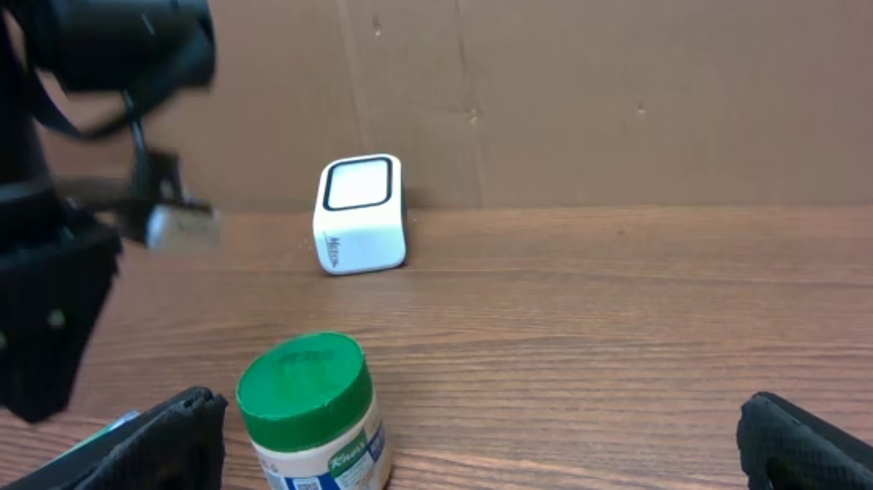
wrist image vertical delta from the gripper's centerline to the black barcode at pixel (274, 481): Down: 6.0 inches.
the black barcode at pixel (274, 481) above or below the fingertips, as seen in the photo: Below.
